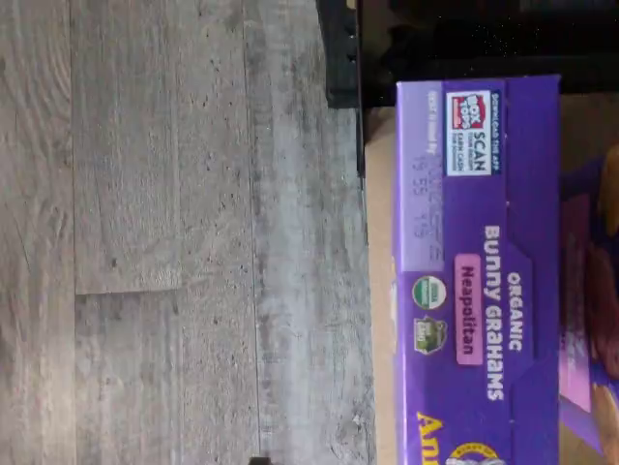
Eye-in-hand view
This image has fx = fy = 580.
**Question:** Which one is less deep in the scene, point (410, 58) or point (244, 101)?
**Answer:** point (410, 58)

**Question:** Has point (414, 429) got more than 10 inches of space between it and the camera? (yes/no)
**Answer:** No

**Question:** How much more distant than point (449, 439) is point (203, 228) (inches)? Digits only.
**Answer:** 11.3

**Question:** Say which is nearer to the lens: point (333, 269) or point (448, 427).
**Answer:** point (448, 427)

**Question:** What distance separates point (414, 429) from point (449, 439) (inches)? Digits only.
**Answer:** 0.4

**Question:** Estimate how far point (410, 58) lies from point (203, 228) in the physical scene. In inches, please. Digits only.
**Answer:** 8.5

